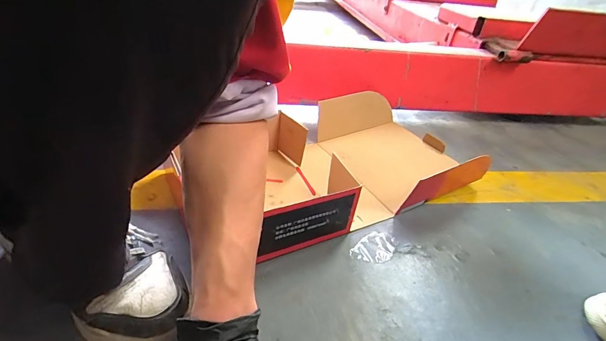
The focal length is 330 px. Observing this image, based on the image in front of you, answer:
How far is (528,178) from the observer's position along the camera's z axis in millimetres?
722

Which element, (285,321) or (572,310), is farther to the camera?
(572,310)

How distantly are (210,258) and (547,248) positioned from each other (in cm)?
53.7

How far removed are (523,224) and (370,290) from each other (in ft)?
1.091

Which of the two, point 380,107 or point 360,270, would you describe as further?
point 380,107

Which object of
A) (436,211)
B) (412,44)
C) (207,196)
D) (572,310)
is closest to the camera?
(207,196)

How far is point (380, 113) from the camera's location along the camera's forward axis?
807mm

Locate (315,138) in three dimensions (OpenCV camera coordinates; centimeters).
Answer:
(2.7, -7.0, 72.8)

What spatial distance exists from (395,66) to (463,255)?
515 millimetres

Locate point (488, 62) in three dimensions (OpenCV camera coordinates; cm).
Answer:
(45.3, -26.3, 80.7)

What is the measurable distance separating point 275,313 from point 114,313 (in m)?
0.168

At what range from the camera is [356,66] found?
90.4cm

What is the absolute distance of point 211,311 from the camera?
261mm

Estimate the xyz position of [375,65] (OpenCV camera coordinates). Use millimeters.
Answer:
(191, -276, 869)

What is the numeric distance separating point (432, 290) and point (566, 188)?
48.0 cm

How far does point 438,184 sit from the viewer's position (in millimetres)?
590

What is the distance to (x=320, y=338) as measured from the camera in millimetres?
372

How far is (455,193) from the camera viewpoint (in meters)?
0.638

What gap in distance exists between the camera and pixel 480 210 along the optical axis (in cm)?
60.0

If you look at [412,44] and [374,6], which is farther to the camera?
[374,6]

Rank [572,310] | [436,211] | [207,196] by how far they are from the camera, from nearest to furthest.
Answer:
[207,196] < [572,310] < [436,211]

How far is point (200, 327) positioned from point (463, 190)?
0.564 meters

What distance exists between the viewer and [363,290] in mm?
427
